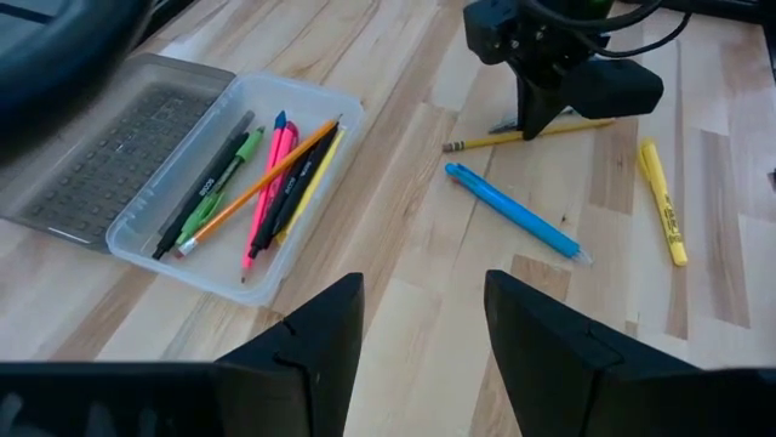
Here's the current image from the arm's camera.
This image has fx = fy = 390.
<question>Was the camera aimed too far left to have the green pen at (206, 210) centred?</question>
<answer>no</answer>
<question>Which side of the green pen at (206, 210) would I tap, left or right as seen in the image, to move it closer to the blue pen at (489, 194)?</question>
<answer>left</answer>
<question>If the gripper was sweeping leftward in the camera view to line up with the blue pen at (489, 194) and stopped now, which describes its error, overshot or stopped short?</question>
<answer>overshot</answer>
